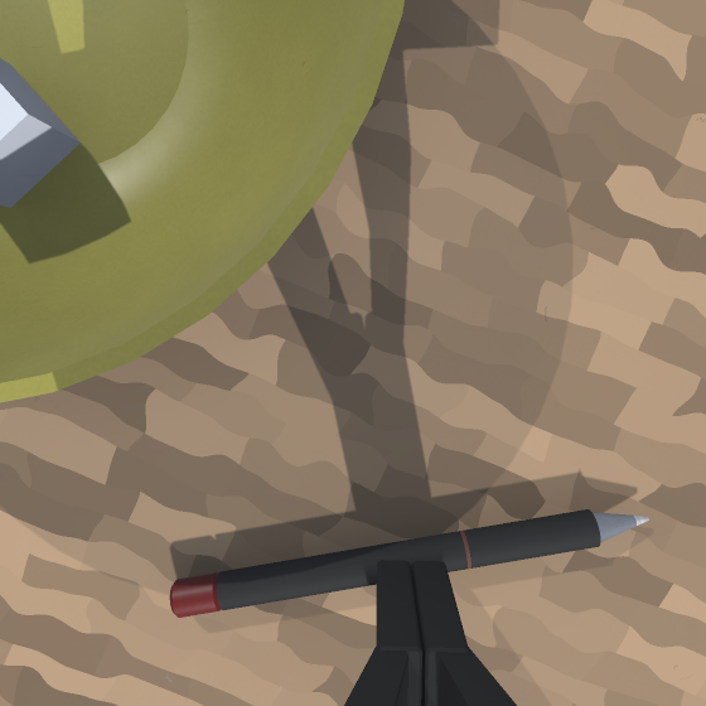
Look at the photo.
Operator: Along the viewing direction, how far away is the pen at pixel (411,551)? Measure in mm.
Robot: approximately 143 mm
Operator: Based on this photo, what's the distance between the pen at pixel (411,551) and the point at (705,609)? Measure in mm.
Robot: approximately 81 mm
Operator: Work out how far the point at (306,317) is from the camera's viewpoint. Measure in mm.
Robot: approximately 144 mm
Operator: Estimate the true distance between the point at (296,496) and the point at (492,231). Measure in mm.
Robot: approximately 82 mm
